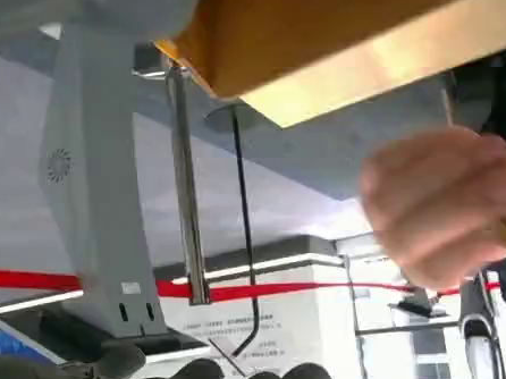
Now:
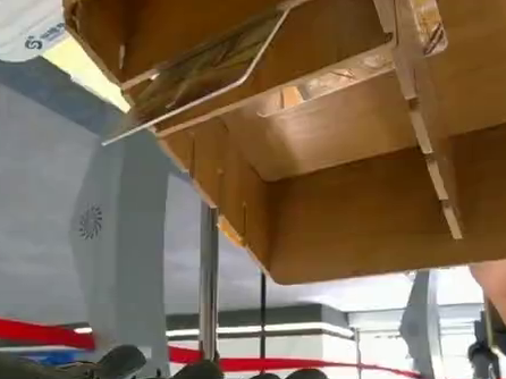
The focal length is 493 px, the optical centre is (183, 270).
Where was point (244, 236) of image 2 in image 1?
[177, 43]
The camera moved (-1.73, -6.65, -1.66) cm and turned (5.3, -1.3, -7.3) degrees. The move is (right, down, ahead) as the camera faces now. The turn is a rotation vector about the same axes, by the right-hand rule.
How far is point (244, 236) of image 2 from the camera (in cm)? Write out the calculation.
Same point in image 1: (177, 43)
Lens distortion: small
Without the rotation = (177, 43) rotated by (-5.3, 1.3, 7.3) degrees = (213, 98)
Shift in y = 98 − 236 = -138 px
Pixels from centre = 98 − 270 = -172 px
Depth = (focal length × move down − pixels from centre × move ahead) ÷ shift = (493 × (-6.65) − (-172) × (-1.66)) ÷ (-138) = (-3278.45 − 285.52) ÷ (-138) = -3563.97 ÷ (-138) = 25.8 cm
